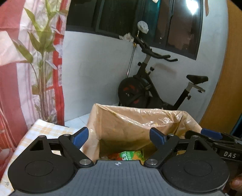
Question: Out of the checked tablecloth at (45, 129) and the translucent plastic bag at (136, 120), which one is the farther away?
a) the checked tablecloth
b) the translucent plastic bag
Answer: a

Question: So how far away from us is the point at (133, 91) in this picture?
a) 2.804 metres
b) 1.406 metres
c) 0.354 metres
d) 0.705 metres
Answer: b

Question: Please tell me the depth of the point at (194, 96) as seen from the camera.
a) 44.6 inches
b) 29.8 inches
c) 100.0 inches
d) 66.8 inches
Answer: a

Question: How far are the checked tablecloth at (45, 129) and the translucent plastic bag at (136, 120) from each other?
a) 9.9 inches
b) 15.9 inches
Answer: b

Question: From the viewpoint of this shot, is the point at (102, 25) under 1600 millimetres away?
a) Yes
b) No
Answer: a

